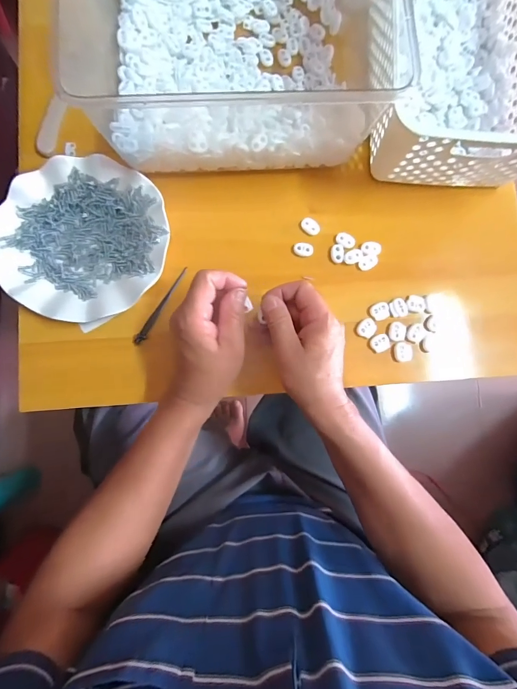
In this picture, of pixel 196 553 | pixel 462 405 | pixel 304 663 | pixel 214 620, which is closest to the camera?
pixel 304 663

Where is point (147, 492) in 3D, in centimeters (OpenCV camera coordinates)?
(-10.3, 13.8, 33.9)

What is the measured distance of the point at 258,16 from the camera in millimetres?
458

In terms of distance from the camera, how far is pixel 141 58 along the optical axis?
419 mm

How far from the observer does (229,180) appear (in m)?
0.439

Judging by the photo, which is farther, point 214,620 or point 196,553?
point 196,553

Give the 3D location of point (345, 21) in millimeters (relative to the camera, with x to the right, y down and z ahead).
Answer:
(105, -390, 442)

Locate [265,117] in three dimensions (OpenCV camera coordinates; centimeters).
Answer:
(0.8, -25.8, 41.6)

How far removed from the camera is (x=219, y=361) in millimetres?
333

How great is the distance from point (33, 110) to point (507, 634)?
0.705 m

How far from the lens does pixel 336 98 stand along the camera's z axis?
1.394ft

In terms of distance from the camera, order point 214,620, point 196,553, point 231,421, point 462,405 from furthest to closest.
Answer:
1. point 462,405
2. point 231,421
3. point 196,553
4. point 214,620

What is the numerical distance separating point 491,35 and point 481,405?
77.7 cm

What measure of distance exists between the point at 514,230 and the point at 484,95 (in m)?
0.166

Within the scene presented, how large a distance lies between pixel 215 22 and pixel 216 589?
61.3cm

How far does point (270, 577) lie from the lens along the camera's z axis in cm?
30.2

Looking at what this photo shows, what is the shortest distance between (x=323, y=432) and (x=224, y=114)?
1.201 feet

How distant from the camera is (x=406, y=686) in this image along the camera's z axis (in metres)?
0.212

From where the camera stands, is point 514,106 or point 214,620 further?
point 514,106

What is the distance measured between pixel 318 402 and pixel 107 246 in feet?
0.942

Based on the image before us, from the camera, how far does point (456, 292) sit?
1.743ft

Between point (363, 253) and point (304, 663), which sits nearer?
point (304, 663)

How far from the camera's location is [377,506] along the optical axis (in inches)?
13.02
